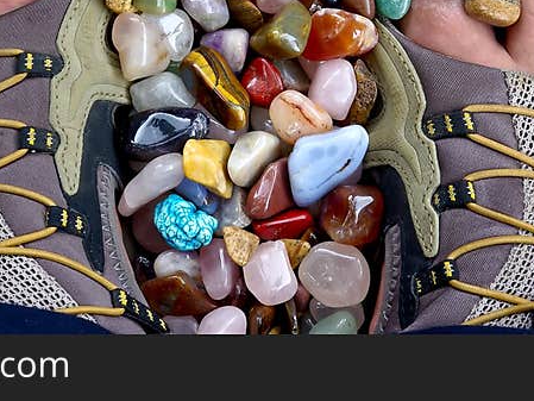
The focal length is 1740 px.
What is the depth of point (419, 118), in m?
0.60
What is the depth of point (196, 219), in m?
0.60
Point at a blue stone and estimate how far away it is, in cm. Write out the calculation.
Location: (325, 162)
Edges: (290, 192), (364, 129)
Apparent size = √((364 - 290)² + (192 - 129)²) = 97 px
Physical size ≈ 3.3 cm
Depth = focal length · physical size / apparent size = 1740 · 3.3 / 97 = 59.2 cm
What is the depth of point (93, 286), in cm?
58.2
